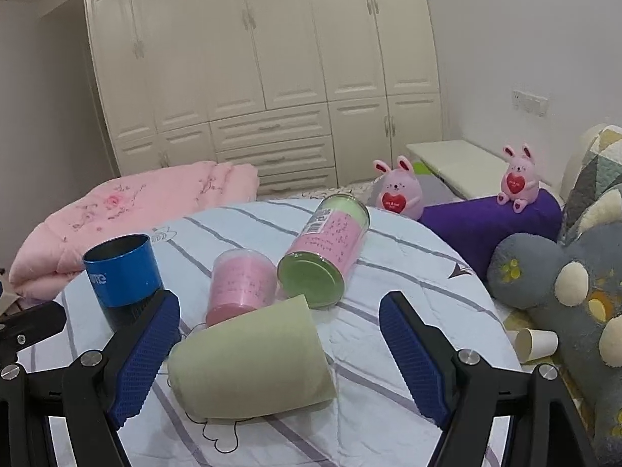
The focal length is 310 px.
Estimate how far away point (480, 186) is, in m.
0.980
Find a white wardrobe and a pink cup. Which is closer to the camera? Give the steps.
White wardrobe: at (264, 40), depth ≈ 173.7 cm
Pink cup: at (241, 288), depth ≈ 25.2 cm
Compare the depths: 25.2 < 173.7
Closer: pink cup
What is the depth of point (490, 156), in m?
1.257
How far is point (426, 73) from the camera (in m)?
1.745
